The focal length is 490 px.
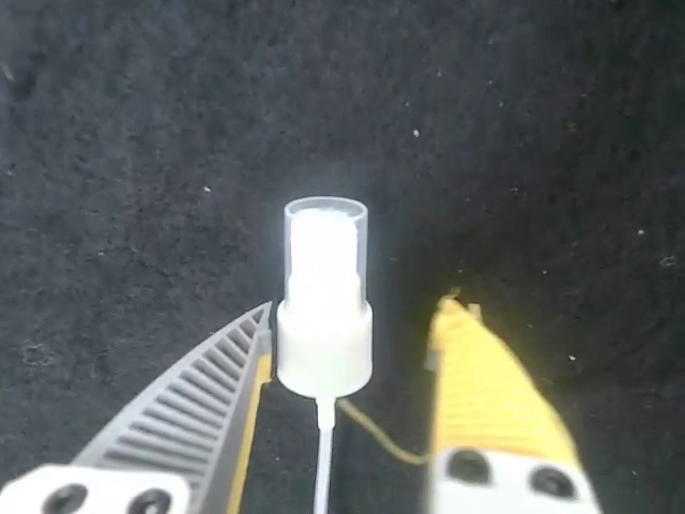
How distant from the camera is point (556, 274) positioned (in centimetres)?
13.5

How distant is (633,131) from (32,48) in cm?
14.5

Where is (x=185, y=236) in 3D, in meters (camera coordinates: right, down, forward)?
(-0.039, -0.004, 0.133)

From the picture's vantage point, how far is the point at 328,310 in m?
0.11

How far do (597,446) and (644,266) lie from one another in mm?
65

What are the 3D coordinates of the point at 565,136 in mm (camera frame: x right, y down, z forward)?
(58, -28, 120)

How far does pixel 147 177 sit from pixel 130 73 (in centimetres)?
2.5

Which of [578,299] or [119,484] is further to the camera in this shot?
[578,299]

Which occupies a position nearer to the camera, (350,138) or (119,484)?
(119,484)

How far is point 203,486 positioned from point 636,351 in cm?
12.9

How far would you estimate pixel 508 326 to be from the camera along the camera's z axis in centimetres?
14.2

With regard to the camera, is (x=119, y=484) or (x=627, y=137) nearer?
(x=119, y=484)

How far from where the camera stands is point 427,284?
0.451 ft

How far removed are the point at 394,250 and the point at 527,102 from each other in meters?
0.05

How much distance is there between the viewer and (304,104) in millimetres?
119

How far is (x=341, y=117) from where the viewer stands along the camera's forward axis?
12.0 centimetres

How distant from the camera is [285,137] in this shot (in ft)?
0.40

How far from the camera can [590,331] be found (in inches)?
5.60

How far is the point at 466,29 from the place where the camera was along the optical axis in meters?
0.11

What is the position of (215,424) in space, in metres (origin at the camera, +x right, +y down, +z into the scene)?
(-0.021, 0.033, 0.092)

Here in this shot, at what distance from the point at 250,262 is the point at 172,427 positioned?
0.06 metres
